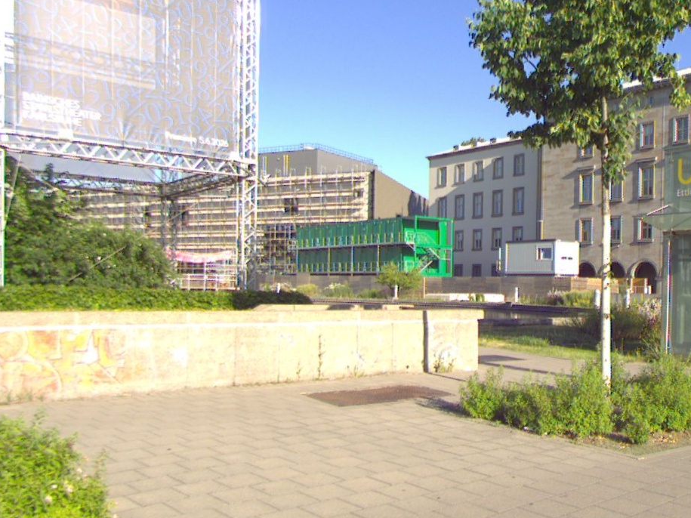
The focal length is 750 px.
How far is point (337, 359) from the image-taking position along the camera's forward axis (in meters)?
10.5

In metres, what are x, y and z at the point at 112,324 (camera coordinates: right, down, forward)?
(-2.59, 0.73, 9.04)

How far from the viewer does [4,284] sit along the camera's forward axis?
16195 mm

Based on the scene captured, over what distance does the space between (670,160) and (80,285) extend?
12.0m

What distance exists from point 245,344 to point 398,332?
2.39 metres

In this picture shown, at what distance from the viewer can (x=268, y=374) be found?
32.8 feet

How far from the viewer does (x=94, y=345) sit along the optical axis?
29.3ft

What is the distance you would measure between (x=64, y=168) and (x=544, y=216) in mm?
62413

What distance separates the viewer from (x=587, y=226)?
244 ft

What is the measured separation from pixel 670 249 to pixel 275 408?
972 centimetres

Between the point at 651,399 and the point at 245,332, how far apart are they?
511cm

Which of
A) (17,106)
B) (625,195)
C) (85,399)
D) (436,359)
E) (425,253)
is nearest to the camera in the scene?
(85,399)

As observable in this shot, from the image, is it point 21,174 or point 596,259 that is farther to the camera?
point 596,259

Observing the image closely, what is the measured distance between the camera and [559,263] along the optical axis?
60684 mm

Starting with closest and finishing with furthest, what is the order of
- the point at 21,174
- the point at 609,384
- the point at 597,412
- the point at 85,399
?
the point at 597,412, the point at 609,384, the point at 85,399, the point at 21,174

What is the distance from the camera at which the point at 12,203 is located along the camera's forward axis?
16317mm

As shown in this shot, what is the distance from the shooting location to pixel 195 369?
31.1 feet

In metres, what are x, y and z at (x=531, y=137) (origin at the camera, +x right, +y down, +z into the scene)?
(2.15, -1.35, 8.48)

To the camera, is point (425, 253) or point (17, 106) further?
point (425, 253)

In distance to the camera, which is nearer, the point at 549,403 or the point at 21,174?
the point at 549,403

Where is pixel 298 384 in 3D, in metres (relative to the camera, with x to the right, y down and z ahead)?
(-0.56, 1.54, 9.71)

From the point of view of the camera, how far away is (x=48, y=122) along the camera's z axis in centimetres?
1513

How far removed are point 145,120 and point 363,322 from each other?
7627 millimetres
